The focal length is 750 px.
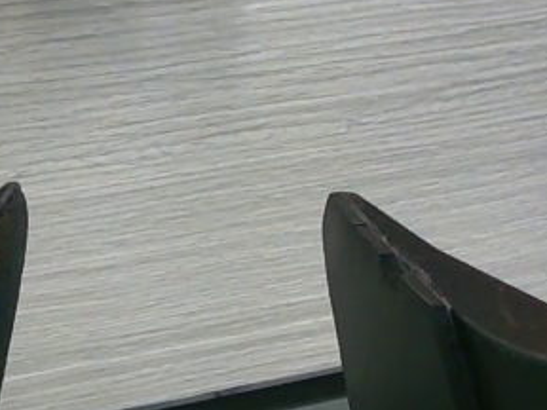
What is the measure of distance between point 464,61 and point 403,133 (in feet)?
0.10

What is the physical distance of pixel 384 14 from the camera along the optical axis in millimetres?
209

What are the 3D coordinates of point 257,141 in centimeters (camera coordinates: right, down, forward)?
(-0.5, -1.9, 22.4)

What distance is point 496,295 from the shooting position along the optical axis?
0.10 meters

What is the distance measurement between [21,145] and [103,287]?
0.06 m

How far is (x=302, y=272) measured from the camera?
0.872 ft

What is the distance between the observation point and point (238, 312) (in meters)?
0.27

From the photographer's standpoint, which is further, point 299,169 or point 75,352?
point 75,352

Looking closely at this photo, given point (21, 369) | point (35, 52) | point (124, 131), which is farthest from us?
point (21, 369)

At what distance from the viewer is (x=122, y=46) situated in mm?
190

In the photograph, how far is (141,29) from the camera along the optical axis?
0.19 meters

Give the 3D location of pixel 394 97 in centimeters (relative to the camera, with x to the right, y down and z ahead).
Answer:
(3.6, -3.3, 22.9)

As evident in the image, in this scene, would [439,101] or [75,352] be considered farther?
[75,352]

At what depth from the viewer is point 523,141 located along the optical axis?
259 millimetres

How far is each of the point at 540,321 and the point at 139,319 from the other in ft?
0.61

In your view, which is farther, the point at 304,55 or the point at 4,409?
the point at 4,409

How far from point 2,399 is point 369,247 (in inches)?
7.46

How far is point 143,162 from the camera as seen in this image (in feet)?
0.71

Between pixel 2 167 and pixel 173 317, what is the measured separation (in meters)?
0.09

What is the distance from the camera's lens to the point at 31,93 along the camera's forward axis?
0.19 metres

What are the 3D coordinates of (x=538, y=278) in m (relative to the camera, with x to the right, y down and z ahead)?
(0.104, 0.028, 0.310)

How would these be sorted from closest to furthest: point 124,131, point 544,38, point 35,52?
point 35,52
point 124,131
point 544,38

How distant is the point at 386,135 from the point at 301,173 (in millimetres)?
29
